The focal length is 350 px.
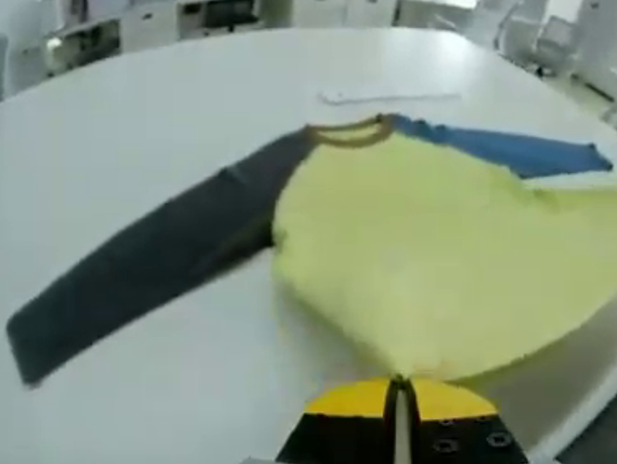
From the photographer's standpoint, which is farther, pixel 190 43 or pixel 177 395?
pixel 190 43

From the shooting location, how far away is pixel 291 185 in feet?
1.297

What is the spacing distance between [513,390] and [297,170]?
12.88 inches

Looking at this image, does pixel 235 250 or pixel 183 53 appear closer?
pixel 235 250

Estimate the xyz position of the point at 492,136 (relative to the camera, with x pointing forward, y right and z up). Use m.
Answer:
(0.511, 0.301, 0.164)

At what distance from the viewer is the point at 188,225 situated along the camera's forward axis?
0.353 m

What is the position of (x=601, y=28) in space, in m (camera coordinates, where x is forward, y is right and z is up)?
(2.870, 3.719, 2.859)

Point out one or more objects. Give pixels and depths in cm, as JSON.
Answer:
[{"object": "dark grey sleeve", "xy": [136, 273], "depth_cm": 30.9}, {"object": "thin pale strip", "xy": [386, 94], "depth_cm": 60.6}, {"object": "white round table", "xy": [103, 141], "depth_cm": 49.4}, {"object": "brown collar", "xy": [348, 136], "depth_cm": 48.0}]

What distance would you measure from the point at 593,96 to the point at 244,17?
4.354m

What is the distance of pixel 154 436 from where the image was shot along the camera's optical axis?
8.08 inches

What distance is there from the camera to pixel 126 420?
212 millimetres

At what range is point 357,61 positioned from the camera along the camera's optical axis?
2.462ft

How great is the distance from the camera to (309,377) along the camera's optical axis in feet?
0.795

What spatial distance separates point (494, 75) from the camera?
777 mm

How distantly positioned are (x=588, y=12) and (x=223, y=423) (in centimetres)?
563.2

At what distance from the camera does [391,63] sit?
75.0cm

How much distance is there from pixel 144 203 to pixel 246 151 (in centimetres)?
15.3

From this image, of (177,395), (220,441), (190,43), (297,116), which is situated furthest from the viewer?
(190,43)
